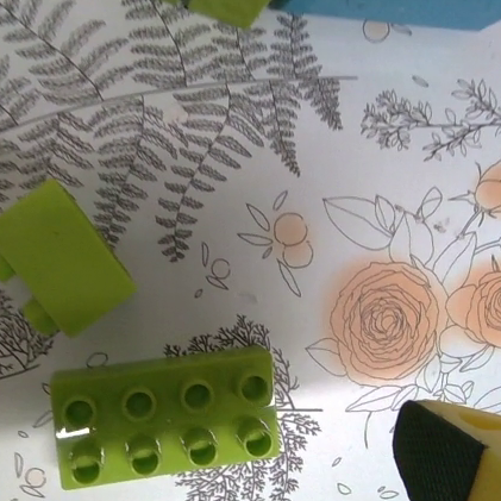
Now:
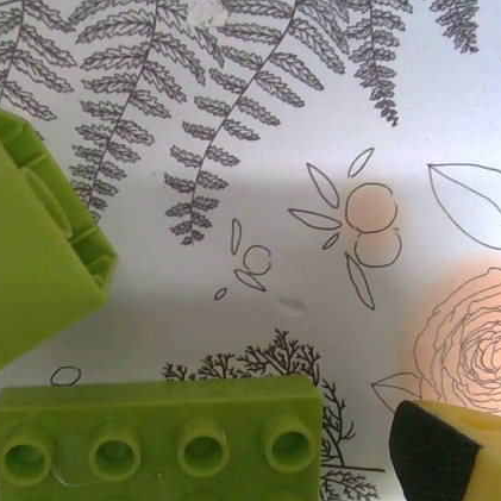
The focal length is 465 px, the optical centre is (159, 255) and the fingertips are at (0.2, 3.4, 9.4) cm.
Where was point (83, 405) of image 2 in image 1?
[114, 374]
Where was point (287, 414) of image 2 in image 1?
[250, 367]
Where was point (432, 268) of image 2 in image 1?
[334, 265]
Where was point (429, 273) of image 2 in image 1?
[332, 269]
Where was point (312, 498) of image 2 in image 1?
[272, 424]
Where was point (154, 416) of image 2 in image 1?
[163, 377]
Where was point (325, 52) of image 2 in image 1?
[250, 134]
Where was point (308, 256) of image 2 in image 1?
[254, 263]
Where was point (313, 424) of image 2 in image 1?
[267, 372]
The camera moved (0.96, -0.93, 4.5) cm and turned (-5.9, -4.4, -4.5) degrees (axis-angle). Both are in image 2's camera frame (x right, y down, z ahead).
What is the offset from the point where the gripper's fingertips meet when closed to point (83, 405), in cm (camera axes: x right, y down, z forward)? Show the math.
Match in image 1: (114, 374)
Lens distortion: small
With the camera's turn undone = (114, 374) rotated by (5.9, 4.4, 4.5) degrees = (143, 321)
Shift in y = 321 - 405 = -84 px
Pixels from centre = 321 - 255 = 66 px
Depth = (focal length * move down - pixels from centre * move ahead) / shift = (465 * (-0.93) - 66 * 4.5) / (-84) = (-432.45 - 297) / (-84) = -729.45 / (-84) = 8.7 cm
Right of the camera = (x - centre x) * depth / focal length = (83 - 159) * 8.7 / 465 = -1.4 cm
Down from the camera = (y - centre y) * depth / focal length = (405 - 255) * 8.7 / 465 = 2.8 cm
Offset = (right, down, depth) - fingertips = (-1.4, 2.8, 8.7) - (0.2, 3.4, 9.4) = (-1.6, -0.6, -0.7) cm
Between the fingers? yes
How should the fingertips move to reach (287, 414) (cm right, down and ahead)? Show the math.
Match in image 1: (250, 367)
Lens distortion: small
With the camera's turn undone = (250, 367) rotated by (5.9, 4.4, 4.5) degrees = (278, 327)
Shift in y = 327 - 414 = -87 px
Pixels from centre = 327 - 255 = 72 px
Depth = (focal length * move down - pixels from centre * move ahead) / shift = (465 * (-0.93) - 72 * 4.5) / (-87) = (-432.45 - 324) / (-87) = -756.45 / (-87) = 8.7 cm
Right of the camera = (x - centre x) * depth / focal length = (287 - 159) * 8.7 / 465 = 2.4 cm
Down from the camera = (y - centre y) * depth / focal length = (414 - 255) * 8.7 / 465 = 3.0 cm
Offset = (right, down, depth) - fingertips = (2.4, 3.0, 8.7) - (0.2, 3.4, 9.4) = (2.2, -0.4, -0.7) cm
Between the fingers? maybe
